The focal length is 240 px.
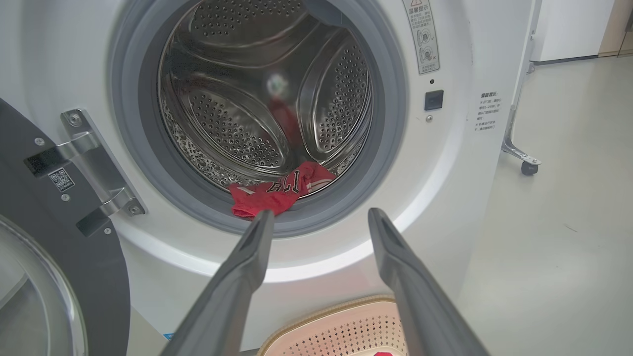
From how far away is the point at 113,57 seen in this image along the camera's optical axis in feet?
0.67

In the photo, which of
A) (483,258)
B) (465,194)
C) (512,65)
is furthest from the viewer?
(483,258)

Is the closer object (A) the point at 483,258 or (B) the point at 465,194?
(B) the point at 465,194

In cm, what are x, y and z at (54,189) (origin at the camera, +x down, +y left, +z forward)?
(0.0, 23.6, 20.4)

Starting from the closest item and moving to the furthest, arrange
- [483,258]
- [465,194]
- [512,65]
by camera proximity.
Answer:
[512,65], [465,194], [483,258]

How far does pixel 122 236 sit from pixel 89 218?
5.7 centimetres

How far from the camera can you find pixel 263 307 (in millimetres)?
352

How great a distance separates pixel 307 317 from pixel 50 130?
0.39 m

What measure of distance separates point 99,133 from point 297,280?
0.29 metres

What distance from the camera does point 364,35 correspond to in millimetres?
222

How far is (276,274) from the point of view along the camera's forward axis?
1.083 feet

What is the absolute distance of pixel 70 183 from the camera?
217 mm

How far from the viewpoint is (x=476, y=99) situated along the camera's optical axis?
22.0 cm

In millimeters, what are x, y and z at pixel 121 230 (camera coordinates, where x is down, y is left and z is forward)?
(51, 239, 286)

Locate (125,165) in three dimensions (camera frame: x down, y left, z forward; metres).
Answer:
(-0.027, 0.213, 0.261)

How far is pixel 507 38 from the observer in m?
0.19

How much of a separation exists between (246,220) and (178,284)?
129 millimetres

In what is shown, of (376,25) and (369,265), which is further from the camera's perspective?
(369,265)

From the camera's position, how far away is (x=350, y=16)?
8.47 inches

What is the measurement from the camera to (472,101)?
22.2 cm

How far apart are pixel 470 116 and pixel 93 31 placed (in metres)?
0.35

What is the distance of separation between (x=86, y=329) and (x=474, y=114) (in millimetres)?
423

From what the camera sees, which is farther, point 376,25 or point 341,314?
point 341,314
